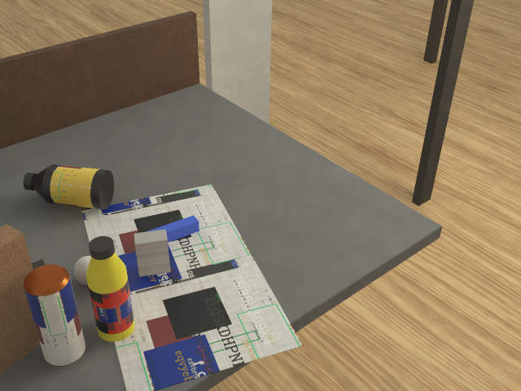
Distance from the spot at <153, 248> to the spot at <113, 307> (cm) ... 13.4
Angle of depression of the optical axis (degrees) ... 36
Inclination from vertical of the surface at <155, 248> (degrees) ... 0
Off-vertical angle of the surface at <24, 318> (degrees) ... 0
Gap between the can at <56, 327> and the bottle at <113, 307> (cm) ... 2.1
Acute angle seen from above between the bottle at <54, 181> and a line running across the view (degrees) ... 9
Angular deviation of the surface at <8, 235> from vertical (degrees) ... 90
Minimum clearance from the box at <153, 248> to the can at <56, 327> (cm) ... 13.3
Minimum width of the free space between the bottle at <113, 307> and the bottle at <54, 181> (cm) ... 23.0
